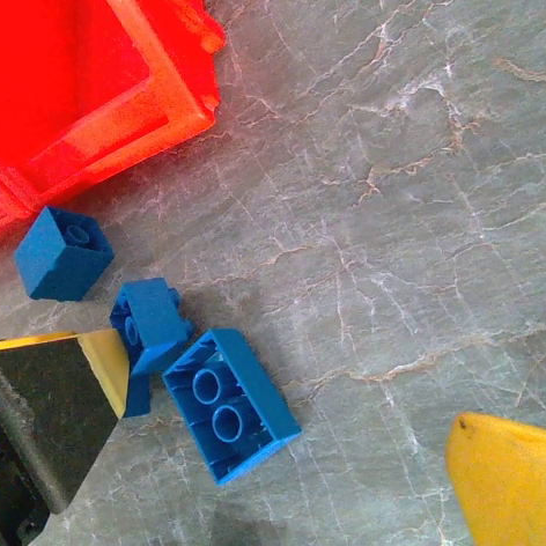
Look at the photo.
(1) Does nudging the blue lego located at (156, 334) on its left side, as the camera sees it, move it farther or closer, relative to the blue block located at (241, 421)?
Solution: closer
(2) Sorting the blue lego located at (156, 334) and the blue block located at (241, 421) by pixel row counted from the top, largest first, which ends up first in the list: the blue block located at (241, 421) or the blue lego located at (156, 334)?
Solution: the blue block
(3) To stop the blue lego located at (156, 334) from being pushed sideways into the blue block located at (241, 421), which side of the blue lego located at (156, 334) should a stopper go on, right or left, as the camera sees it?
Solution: right
